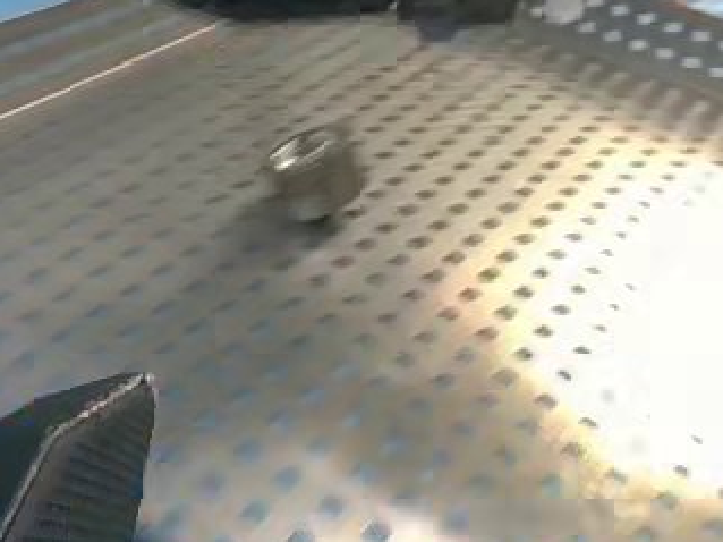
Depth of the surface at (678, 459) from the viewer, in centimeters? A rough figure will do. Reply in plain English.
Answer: From the lens, the surface at (678, 459) is about 26 centimeters away.
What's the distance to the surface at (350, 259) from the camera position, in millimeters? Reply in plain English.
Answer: The z-distance from the camera to the surface at (350, 259) is 328 millimeters.
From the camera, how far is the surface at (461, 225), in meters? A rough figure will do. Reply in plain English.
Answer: The z-distance from the camera to the surface at (461, 225) is 0.35 meters.
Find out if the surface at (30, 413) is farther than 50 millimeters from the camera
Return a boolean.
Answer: True
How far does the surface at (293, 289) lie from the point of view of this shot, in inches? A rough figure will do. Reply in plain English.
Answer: The depth of the surface at (293, 289) is 12 inches.
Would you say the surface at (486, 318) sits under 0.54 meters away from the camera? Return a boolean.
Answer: True
